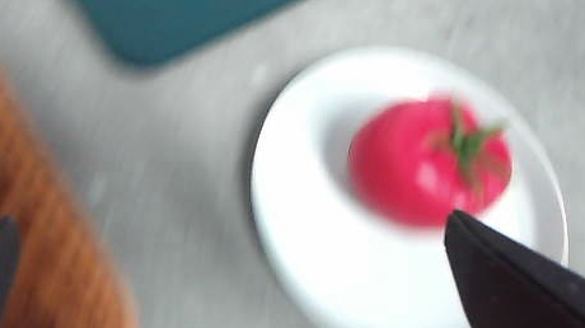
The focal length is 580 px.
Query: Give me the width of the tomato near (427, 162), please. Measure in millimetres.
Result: 82 millimetres
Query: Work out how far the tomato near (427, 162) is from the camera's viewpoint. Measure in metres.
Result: 0.285 metres
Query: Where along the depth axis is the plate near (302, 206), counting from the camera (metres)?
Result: 0.331 metres
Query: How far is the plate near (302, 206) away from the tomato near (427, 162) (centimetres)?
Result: 7.9 centimetres
